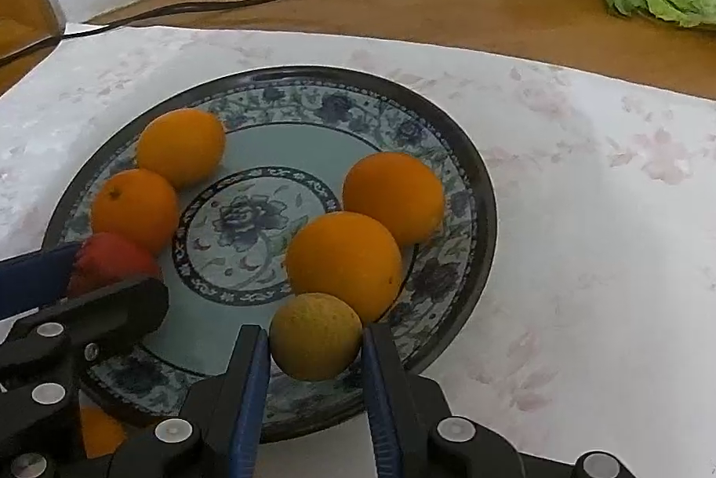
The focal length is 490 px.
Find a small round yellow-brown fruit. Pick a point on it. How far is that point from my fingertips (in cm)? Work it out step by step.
Where the fingertips would meet: at (321, 348), depth ≈ 12.9 cm
Small round yellow-brown fruit: at (315, 336), depth ≈ 11.4 cm
Forward = object depth − fingertip depth = 11.4 − 12.9 = -1.5 cm
Right of the fingertips ≈ -0.1 cm
Down from the fingertips ≈ -0.7 cm
Straight-line distance = √(forward² + right² + down²) = √((-1.5)² + (-0.1)² + (-0.7)²) = 1.7 cm
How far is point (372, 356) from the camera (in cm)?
10.2
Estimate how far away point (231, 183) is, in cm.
20.4
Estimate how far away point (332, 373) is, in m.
0.116
